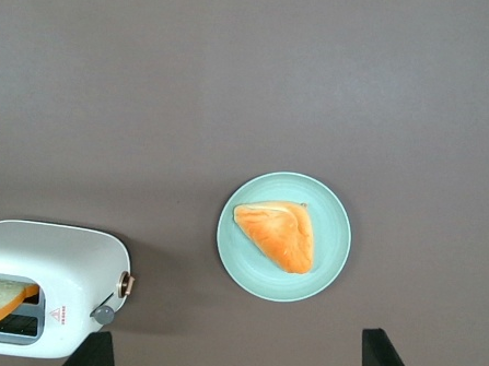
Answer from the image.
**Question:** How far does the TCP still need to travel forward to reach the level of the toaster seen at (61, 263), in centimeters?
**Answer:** 34.7 cm

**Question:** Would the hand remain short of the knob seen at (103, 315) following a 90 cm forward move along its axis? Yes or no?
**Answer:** No

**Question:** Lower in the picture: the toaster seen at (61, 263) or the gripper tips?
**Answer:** The gripper tips

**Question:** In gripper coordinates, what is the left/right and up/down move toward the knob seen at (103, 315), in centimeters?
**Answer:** Left 20.0 cm, then down 16.1 cm

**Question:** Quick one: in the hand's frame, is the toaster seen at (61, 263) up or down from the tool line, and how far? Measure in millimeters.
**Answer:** Down 92 mm

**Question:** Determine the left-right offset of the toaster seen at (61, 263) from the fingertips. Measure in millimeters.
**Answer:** Left 245 mm

